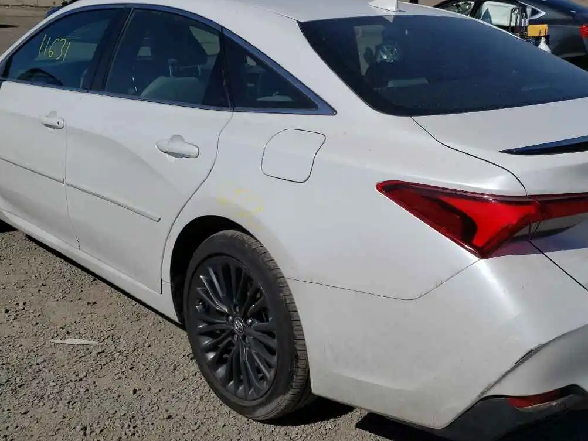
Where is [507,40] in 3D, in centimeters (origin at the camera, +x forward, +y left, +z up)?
(351, -104, 88)

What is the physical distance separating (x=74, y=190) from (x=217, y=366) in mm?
1218

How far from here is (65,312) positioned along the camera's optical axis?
13.2 feet

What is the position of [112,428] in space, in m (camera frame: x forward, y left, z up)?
(2.98, 0.70, -0.81)

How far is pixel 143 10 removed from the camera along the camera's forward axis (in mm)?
3605

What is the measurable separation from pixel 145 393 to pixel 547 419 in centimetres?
173

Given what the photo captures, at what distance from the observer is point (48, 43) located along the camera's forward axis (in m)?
4.29

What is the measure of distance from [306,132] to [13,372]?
1799 mm

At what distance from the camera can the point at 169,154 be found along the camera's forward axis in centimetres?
307

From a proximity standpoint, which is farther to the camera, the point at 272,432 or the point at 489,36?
the point at 489,36

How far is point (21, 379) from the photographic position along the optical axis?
335cm

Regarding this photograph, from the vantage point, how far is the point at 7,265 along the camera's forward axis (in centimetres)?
466

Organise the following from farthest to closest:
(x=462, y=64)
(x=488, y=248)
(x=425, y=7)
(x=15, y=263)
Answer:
1. (x=15, y=263)
2. (x=425, y=7)
3. (x=462, y=64)
4. (x=488, y=248)

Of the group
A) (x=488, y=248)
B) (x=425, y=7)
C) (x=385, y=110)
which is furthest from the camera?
(x=425, y=7)

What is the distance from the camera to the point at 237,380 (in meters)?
2.99

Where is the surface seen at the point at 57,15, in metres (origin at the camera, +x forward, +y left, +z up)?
(4.27, 1.32, 1.16)

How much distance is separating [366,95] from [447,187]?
23.5 inches

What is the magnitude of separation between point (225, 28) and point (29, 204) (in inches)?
68.6

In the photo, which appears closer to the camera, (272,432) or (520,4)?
(272,432)

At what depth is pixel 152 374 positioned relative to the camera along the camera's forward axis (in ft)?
11.1

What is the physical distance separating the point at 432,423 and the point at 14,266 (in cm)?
317

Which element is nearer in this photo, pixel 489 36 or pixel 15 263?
pixel 489 36

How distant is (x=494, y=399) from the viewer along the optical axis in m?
2.15
